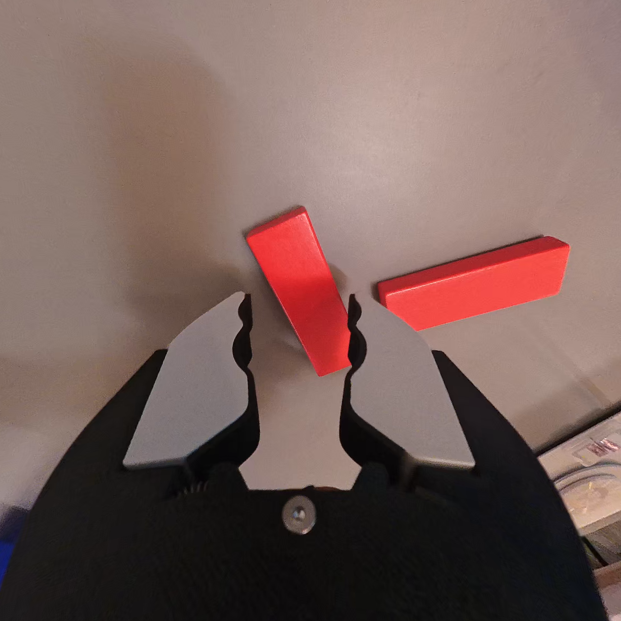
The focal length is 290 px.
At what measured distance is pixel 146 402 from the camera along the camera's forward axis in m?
0.073

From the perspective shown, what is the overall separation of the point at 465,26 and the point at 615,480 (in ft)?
1.213

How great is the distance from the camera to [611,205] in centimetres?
15.4

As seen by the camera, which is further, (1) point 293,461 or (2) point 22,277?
(1) point 293,461

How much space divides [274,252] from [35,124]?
0.107m

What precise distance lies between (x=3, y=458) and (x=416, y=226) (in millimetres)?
316

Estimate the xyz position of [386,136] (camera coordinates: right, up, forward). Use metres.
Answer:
(0.033, 0.076, 0.128)

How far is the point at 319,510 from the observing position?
0.166 ft

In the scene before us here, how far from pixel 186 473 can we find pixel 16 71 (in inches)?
6.06

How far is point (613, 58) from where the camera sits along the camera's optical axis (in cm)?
12.3

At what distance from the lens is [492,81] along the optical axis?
12.2 centimetres

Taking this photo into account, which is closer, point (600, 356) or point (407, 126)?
point (407, 126)

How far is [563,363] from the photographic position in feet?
0.680

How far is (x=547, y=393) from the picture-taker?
0.728 feet

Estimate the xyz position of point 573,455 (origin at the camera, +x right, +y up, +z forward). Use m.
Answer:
(0.222, -0.123, 0.254)

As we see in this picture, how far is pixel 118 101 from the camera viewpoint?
11.1 cm

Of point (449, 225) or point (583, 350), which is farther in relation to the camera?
point (583, 350)

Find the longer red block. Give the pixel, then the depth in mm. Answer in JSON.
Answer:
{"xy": [473, 284], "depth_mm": 151}
